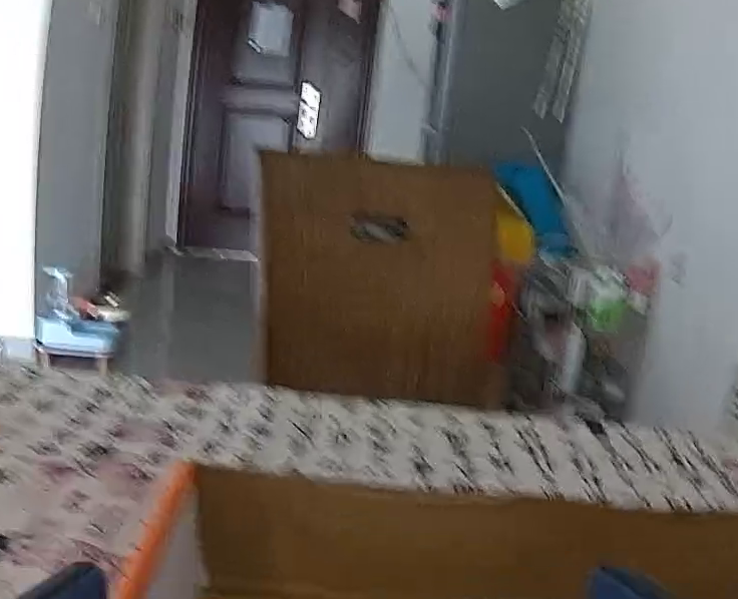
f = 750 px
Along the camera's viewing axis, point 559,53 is 9.3 feet out.
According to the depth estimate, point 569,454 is 1.8 feet from the camera.
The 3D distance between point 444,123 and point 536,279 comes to 3.0 feet.
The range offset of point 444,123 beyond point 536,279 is 2.1 feet.
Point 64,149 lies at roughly 9.0 feet from the camera.
